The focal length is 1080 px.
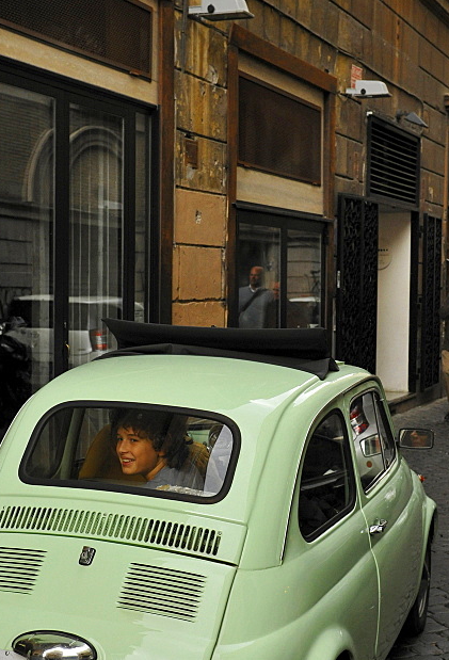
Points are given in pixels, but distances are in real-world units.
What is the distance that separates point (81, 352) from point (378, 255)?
23.8ft

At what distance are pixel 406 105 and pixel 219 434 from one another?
12312 millimetres

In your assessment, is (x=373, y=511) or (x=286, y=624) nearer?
(x=286, y=624)

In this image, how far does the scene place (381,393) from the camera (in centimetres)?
486

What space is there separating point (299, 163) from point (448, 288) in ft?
24.0

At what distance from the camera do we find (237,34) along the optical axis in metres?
9.75

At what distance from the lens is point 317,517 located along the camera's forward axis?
144 inches

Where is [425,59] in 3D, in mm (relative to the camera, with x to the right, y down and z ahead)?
(2939, -3971, 15972)

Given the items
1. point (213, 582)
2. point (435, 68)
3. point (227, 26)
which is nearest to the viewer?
point (213, 582)

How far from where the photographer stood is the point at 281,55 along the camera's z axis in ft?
35.3

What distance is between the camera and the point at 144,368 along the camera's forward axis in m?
4.04

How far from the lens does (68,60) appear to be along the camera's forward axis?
25.0 ft

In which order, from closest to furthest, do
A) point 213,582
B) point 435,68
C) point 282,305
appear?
point 213,582 < point 282,305 < point 435,68

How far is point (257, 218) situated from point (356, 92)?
2848 millimetres

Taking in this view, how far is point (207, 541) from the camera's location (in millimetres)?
3293

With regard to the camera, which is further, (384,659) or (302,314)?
(302,314)

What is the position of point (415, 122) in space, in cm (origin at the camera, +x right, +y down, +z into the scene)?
(260, -283, 1481)

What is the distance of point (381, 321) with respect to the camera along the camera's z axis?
1585 centimetres

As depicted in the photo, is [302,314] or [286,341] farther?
[302,314]

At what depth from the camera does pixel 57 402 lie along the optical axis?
386 centimetres

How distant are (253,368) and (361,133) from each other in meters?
9.66

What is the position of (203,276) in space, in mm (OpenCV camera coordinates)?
(-186, -465, 9450)

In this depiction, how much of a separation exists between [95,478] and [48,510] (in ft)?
1.00
